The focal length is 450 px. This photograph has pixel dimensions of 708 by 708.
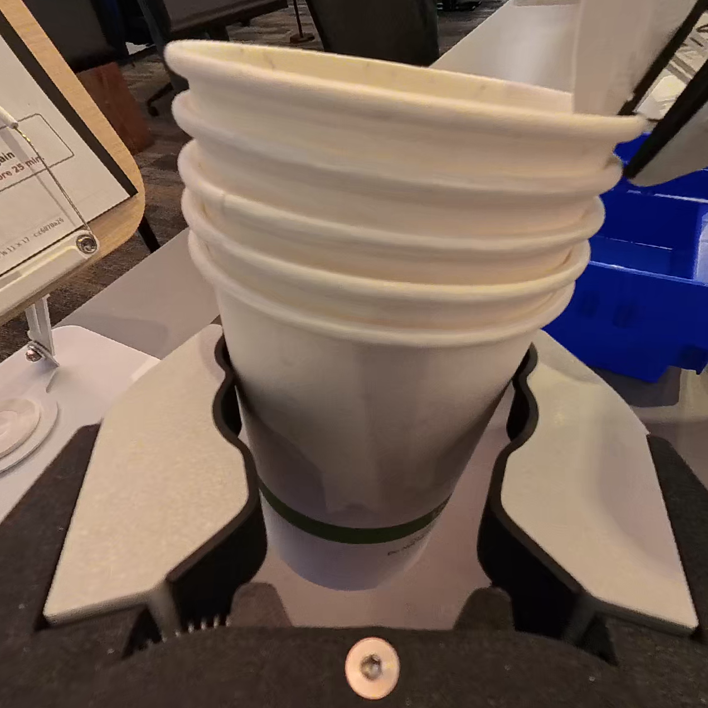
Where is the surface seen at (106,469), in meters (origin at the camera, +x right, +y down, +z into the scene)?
(-0.042, 0.020, 0.080)

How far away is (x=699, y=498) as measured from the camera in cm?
7.2

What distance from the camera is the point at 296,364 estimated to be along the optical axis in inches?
3.40

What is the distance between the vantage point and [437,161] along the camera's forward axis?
5.9 centimetres

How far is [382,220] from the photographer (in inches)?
2.53

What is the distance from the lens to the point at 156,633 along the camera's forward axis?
63 mm

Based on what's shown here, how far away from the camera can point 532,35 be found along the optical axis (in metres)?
1.13

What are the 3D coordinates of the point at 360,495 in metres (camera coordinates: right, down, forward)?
(0.002, 0.034, 0.110)

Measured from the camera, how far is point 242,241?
7.5 cm

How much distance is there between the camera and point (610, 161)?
0.229 ft

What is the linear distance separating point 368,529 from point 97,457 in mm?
70

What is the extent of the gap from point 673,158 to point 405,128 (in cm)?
5.2

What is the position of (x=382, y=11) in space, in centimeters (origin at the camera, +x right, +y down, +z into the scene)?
(7.6, -87.7, 114.1)

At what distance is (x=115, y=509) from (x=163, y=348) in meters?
0.38

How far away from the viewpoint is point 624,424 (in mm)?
87
